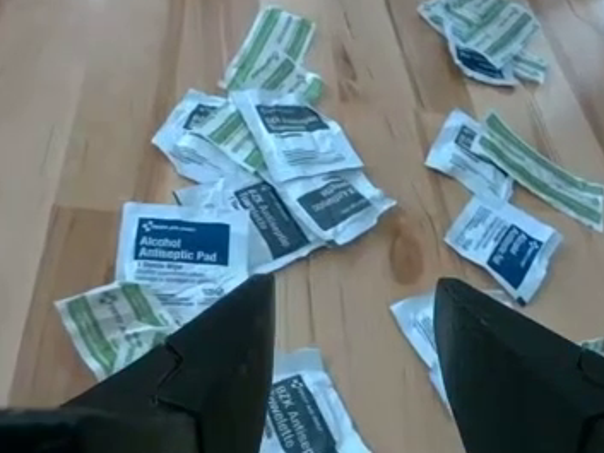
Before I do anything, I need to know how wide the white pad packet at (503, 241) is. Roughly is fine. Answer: Approximately 5 cm
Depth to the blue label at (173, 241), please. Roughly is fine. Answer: Approximately 23 cm
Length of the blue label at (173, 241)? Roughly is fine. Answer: Approximately 4 cm
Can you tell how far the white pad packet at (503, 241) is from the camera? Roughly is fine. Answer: Approximately 28 cm
